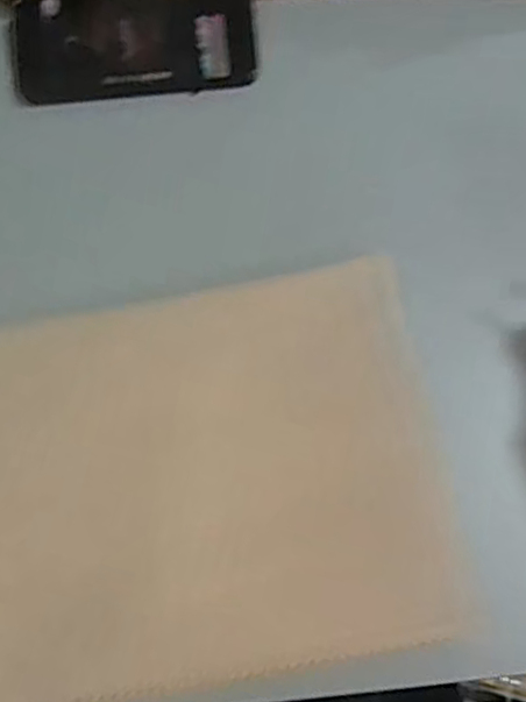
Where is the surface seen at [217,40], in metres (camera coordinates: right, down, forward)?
(-0.032, -0.213, 0.470)

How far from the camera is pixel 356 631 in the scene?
0.344 meters

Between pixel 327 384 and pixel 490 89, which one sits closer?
pixel 327 384

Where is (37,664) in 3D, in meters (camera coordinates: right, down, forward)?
(-0.117, 0.162, 0.340)

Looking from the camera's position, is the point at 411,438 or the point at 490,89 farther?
the point at 490,89

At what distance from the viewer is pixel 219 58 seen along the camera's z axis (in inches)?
18.47

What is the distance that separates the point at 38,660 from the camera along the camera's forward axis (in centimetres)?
34.1

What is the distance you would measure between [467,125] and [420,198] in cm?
6.6

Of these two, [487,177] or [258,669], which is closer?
[258,669]

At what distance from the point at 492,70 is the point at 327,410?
326 millimetres

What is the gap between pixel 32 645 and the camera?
0.344 metres

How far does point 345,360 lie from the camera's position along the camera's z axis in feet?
1.297

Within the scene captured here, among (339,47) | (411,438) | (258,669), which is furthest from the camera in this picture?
(339,47)

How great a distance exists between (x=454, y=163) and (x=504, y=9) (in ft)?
0.393

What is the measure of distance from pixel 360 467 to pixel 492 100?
0.331m

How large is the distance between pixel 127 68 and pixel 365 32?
196mm

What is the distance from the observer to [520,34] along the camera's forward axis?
0.535 metres

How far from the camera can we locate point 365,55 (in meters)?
0.541

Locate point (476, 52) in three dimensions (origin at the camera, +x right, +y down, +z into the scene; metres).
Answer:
(0.167, -0.233, 0.541)

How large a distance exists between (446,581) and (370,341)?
139 millimetres

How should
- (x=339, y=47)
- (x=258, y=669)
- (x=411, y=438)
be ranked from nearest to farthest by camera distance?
(x=258, y=669)
(x=411, y=438)
(x=339, y=47)

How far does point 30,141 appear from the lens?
47.1 centimetres

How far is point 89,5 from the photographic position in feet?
1.545
